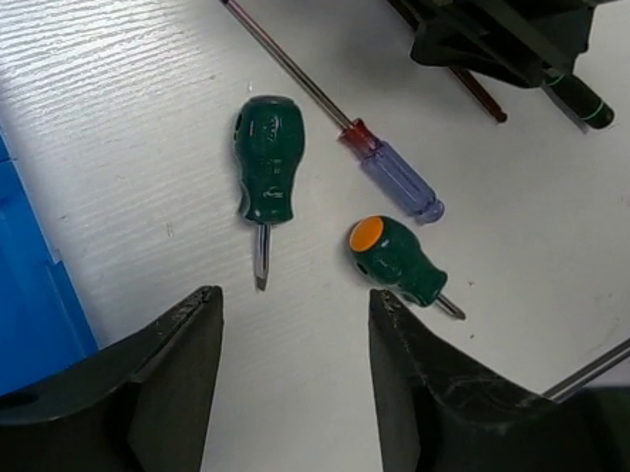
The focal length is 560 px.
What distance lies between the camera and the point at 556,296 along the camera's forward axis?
1.244 feet

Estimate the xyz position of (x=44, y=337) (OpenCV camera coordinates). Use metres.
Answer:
(-0.104, 0.039, 0.213)

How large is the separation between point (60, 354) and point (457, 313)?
0.23m

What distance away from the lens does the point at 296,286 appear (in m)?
0.30

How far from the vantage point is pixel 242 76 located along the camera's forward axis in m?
0.28

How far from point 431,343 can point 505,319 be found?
283 millimetres

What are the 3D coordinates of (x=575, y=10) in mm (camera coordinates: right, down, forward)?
(106, -92, 226)

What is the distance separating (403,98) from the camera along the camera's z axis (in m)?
0.32

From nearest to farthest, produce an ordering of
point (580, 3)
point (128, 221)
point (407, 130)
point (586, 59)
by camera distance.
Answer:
point (580, 3) → point (128, 221) → point (407, 130) → point (586, 59)

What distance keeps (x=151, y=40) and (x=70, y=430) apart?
23.7 centimetres

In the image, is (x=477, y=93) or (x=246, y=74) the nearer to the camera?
(x=246, y=74)

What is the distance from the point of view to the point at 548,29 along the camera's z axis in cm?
21.7

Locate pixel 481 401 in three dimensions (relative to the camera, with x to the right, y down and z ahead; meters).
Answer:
(0.022, 0.022, 0.074)

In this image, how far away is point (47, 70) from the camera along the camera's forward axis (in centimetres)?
24.7

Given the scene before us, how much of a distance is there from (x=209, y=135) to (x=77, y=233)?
0.08 m

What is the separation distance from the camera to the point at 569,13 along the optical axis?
0.731ft

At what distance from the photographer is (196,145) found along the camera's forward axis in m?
0.28

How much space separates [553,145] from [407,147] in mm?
111

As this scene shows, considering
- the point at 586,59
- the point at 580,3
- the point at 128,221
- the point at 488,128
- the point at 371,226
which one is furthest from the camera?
the point at 586,59

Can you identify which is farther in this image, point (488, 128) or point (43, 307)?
point (488, 128)

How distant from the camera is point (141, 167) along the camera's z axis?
10.51 inches

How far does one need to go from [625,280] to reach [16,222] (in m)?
0.39

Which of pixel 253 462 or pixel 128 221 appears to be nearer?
pixel 128 221
